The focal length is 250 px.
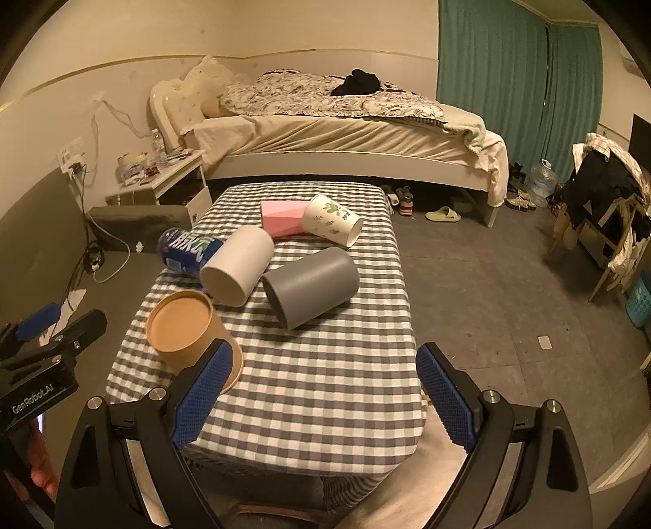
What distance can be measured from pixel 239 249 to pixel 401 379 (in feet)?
0.81

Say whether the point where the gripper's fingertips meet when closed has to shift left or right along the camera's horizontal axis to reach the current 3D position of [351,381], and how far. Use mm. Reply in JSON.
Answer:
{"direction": "right", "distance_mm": 26}

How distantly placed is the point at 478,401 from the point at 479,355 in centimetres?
92.5

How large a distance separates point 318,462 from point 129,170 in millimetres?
1305

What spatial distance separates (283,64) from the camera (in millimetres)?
1941

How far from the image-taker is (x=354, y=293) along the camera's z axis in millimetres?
304

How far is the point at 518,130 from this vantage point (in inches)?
79.82

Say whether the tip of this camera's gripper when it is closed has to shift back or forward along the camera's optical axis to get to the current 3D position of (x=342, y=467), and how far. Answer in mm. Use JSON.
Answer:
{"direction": "forward", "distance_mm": 50}

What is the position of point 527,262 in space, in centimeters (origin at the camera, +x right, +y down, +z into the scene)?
(122.8, -6.7, 116.0)

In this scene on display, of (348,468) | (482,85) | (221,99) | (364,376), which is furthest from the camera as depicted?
(482,85)

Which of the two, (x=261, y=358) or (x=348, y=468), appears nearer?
(x=348, y=468)

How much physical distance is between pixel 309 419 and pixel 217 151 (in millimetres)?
1458

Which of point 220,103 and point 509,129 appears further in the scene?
point 509,129

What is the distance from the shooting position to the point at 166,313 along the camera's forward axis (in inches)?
8.36

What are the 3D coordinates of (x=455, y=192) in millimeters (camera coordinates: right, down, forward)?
(971, -603, 1622)

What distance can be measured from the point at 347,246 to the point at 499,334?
85.5 centimetres

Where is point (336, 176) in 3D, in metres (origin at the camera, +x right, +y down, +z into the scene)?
(0.064, -0.550, 1.355)

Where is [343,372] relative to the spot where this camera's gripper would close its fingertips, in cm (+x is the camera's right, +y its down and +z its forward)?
(1.9, 7.0, 12.5)

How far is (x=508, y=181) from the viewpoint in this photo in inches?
86.88

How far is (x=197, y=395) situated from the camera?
0.07 meters

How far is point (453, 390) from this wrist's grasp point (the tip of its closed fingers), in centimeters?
7.2

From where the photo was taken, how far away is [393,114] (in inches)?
41.80

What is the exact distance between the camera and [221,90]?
1.32m

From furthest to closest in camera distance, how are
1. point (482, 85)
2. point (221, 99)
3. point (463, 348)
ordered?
point (482, 85) → point (221, 99) → point (463, 348)

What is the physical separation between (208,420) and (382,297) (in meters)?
0.26

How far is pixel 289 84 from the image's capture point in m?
1.47

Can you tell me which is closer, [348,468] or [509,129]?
[348,468]
